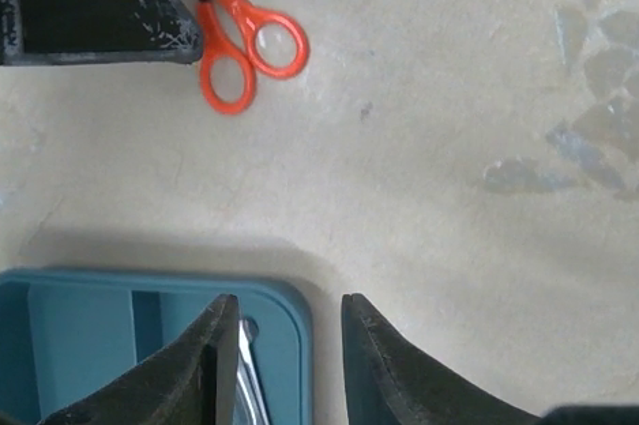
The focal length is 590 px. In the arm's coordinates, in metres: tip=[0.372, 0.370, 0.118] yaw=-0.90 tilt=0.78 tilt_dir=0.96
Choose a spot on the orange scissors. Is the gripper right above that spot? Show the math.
Orange scissors: at (254, 17)
Where the gripper would land: (359, 243)
Gap right in the picture ≈ -0.043 m
Gap up in the picture ≈ 0.092 m
Picture right, in the arm's axes = (cos(yaw), sin(yaw)) = (cos(-0.90), sin(-0.90)) = (0.622, -0.783)
Picture up, in the arm's axes = (-sin(yaw), cos(yaw)) = (0.783, 0.622)
Move = gap right × picture right + gap up × picture up = -0.043 × (0.622, -0.783) + 0.092 × (0.783, 0.622) = (0.045, 0.091) m
New position = tip + move = (0.372, 0.370) + (0.045, 0.091) = (0.417, 0.461) m
Distance to move = √(0.045² + 0.091²) = 0.102 m
Lined up (within 0.02 m)? 0.102 ≥ 0.02, so no
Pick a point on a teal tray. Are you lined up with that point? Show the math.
Teal tray: at (78, 323)
Where the gripper would land: (359, 243)
Gap right in the picture ≈ -0.139 m
Gap up in the picture ≈ -0.045 m
Picture right, in the arm's axes = (cos(yaw), sin(yaw)) = (cos(-0.90), sin(-0.90)) = (0.622, -0.783)
Picture up, in the arm's axes = (-sin(yaw), cos(yaw)) = (0.783, 0.622)
Move = gap right × picture right + gap up × picture up = -0.139 × (0.622, -0.783) + (-0.045) × (0.783, 0.622) = (-0.122, 0.081) m
New position = tip + move = (0.372, 0.370) + (-0.122, 0.081) = (0.250, 0.451) m
Distance to move = √((-0.122)² + 0.081²) = 0.146 m
Lined up (within 0.02 m)? 0.146 ≥ 0.02, so no
